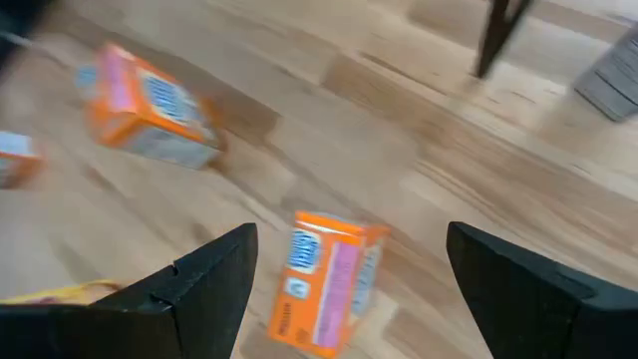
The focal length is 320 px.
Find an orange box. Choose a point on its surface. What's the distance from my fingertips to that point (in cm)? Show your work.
Where the fingertips would meet: pixel (357, 235), depth ≈ 10.9 cm
Orange box: pixel (154, 121), depth ≈ 25.0 cm
Forward = object depth - fingertip depth = 25.0 - 10.9 = 14.1 cm
Right of the fingertips ≈ -14.4 cm
Down from the fingertips ≈ -6.4 cm
Straight-line distance = √(forward² + right² + down²) = √(14.1² + (-14.4)² + (-6.4)²) = 21.1 cm
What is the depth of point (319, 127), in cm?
31.8
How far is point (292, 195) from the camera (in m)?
0.318
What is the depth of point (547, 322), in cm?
6.4
